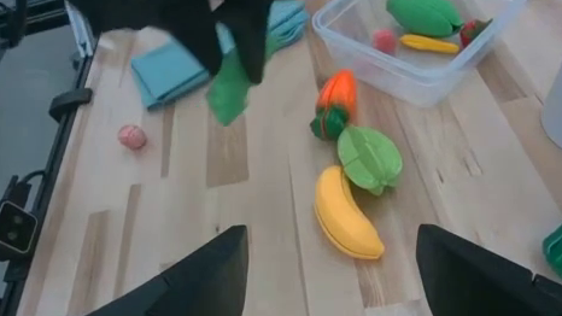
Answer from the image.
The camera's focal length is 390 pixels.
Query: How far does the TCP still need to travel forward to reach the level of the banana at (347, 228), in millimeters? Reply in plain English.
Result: To be level with the banana at (347, 228), the gripper must still advance 187 millimeters.
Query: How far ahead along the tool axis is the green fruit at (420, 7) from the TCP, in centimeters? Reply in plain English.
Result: Projected onto the approach axis, the distance from the fingertips to the green fruit at (420, 7) comes to 38.2 centimeters.
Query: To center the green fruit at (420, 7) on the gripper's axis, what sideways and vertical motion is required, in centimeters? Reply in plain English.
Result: The sideways and vertical offset from the gripper's axis to the green fruit at (420, 7) is 12.6 centimeters to the right and 7.4 centimeters up.
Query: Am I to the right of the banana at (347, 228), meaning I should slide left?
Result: no
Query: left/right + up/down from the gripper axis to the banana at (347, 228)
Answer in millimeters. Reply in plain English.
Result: The sideways and vertical offset from the gripper's axis to the banana at (347, 228) is 30 millimeters to the right and 99 millimeters down.
